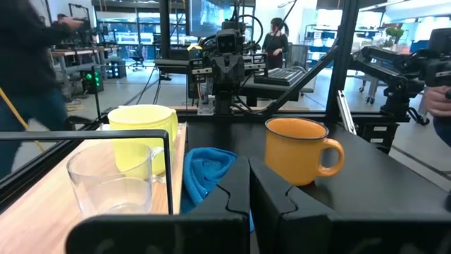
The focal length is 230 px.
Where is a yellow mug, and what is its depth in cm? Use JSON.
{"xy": [298, 142], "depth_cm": 35.8}
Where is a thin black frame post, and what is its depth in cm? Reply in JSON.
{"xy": [347, 29], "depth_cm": 64.8}
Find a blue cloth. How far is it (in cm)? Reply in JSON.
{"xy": [208, 161], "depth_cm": 43.3}
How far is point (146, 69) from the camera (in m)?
4.453
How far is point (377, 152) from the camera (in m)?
0.524
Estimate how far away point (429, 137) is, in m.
2.863
